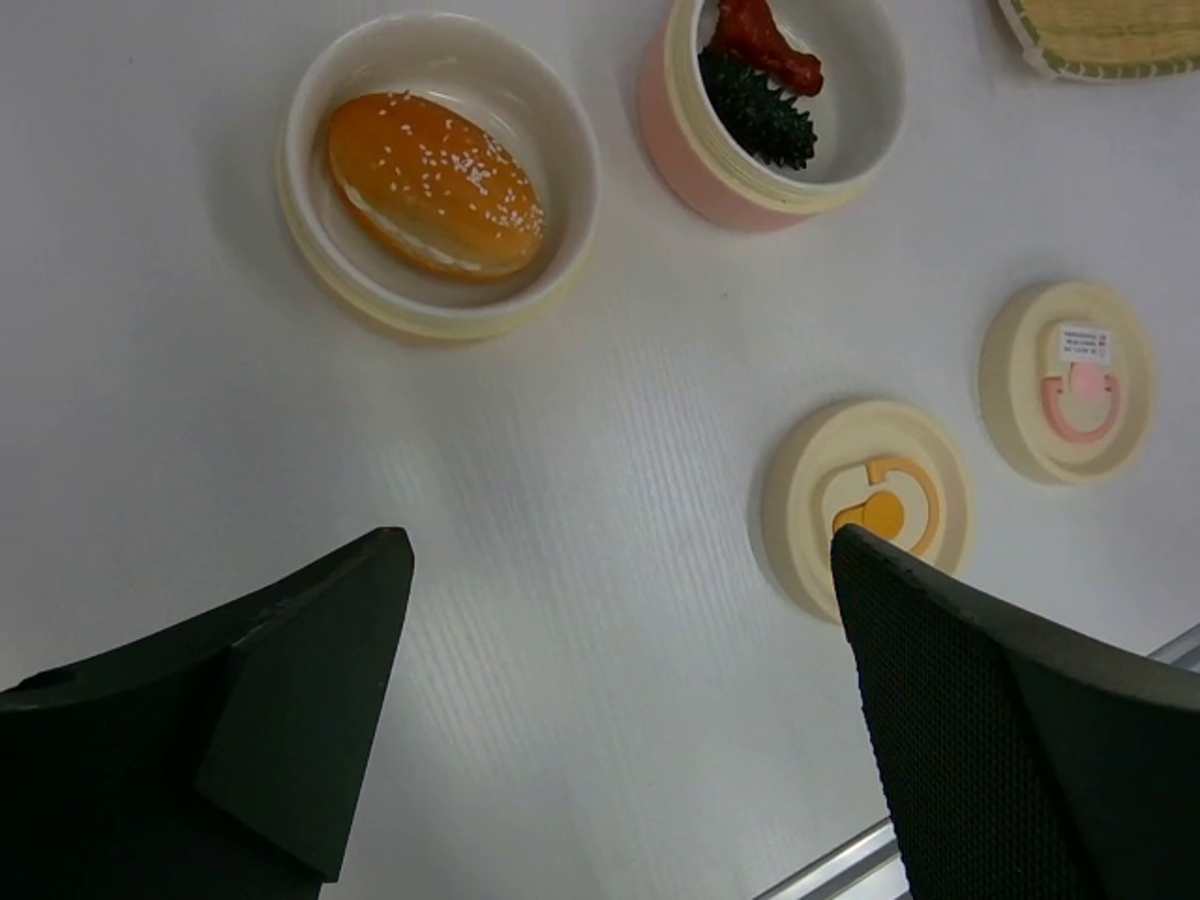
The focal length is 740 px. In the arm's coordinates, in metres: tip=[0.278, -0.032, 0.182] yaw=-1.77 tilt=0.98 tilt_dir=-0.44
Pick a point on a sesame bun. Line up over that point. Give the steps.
Sesame bun: at (422, 177)
Going straight down, the gripper lands at: (483, 520)
Error right in the image ≈ -0.032 m
Error up in the image ≈ 0.116 m
Image right, in the arm's axes = (cos(yaw), sin(yaw)) = (cos(-1.77), sin(-1.77)) = (-0.198, -0.980)
Image up, in the arm's axes = (-sin(yaw), cos(yaw)) = (0.980, -0.198)
Move = error right × image right + error up × image up = -0.032 × (-0.198, -0.980) + 0.116 × (0.980, -0.198) = (0.120, 0.008) m
Goal = tip + move = (0.278, -0.032) + (0.120, 0.008) = (0.398, -0.024) m
Distance to move = √(0.120² + 0.008²) = 0.120 m
Lined up before the move (within 0.02 m)? 0.120 ≥ 0.02, so no
